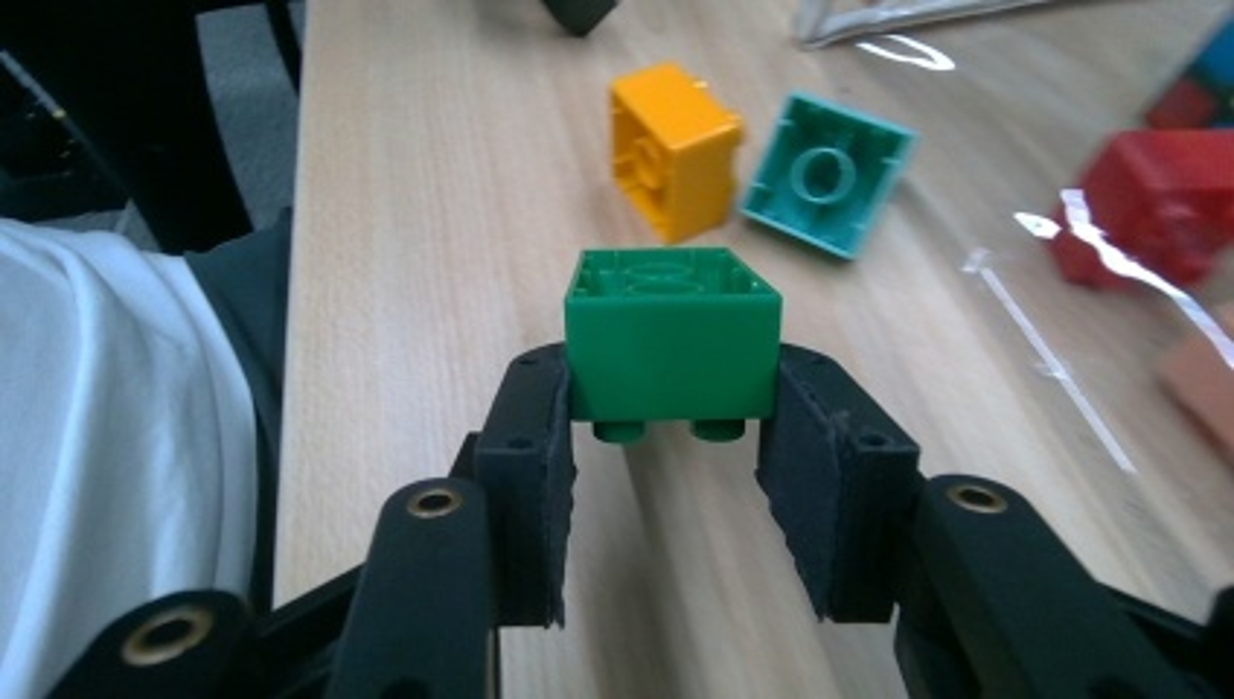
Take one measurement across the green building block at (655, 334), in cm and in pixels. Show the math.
Physical span: about 3.0 cm
Edges: (566, 334), (778, 334)
Span in the image = 778 - 566 = 212 px
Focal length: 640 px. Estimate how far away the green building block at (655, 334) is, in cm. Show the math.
Distance from the camera = focal length * physical span / span in the image = 640 * 3.0 / 212 = 9.1 cm
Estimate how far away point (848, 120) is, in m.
0.152
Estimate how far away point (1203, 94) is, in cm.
16.7
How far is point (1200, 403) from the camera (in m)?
0.132
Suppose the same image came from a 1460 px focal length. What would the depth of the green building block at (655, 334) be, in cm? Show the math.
Distance from the camera = focal length * physical span / span in the image = 1460 * 3.0 / 212 = 20.7 cm
